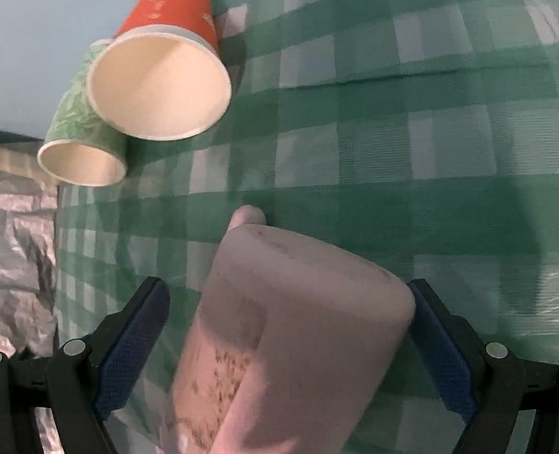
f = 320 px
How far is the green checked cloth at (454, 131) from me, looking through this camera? 11.2 cm.
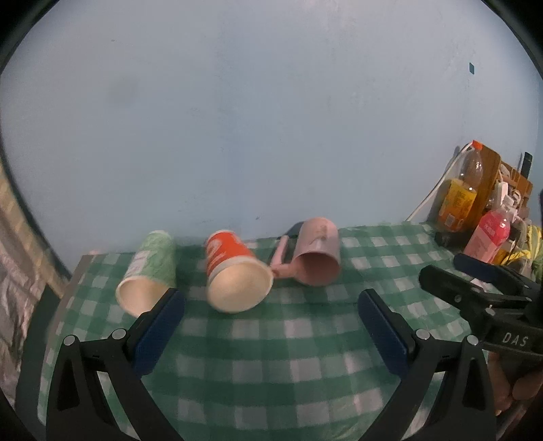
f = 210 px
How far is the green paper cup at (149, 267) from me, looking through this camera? 23.0 cm.
